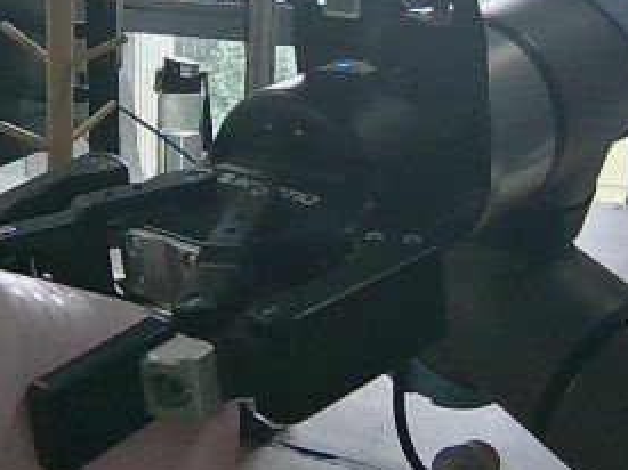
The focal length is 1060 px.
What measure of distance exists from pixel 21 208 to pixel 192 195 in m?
0.049

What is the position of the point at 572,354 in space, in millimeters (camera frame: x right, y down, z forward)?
(90, 42, 382)

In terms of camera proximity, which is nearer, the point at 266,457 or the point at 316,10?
the point at 316,10

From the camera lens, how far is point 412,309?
0.253 m

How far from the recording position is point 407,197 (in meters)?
0.301

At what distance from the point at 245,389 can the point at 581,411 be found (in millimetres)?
185

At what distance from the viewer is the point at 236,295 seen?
243mm

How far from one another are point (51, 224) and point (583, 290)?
0.197 meters

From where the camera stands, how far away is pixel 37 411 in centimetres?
22.3

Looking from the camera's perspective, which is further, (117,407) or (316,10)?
(316,10)

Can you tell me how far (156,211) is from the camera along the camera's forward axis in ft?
0.982

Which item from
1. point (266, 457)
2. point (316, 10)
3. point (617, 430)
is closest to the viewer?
point (316, 10)

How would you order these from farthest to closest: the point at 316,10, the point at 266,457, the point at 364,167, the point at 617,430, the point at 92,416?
the point at 266,457
the point at 617,430
the point at 316,10
the point at 364,167
the point at 92,416

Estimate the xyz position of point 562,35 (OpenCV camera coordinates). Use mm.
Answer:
(86, -70, 370)

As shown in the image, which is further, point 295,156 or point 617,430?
point 617,430

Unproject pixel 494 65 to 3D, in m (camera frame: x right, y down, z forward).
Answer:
(0.059, -0.055, 0.347)

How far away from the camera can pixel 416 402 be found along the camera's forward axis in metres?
0.764

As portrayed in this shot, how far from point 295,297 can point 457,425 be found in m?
0.518

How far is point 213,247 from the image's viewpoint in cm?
25.2

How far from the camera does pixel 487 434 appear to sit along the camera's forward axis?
722 millimetres

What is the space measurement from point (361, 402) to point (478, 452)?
0.453 m

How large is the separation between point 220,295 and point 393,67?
0.109 metres

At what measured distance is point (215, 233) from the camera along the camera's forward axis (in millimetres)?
260
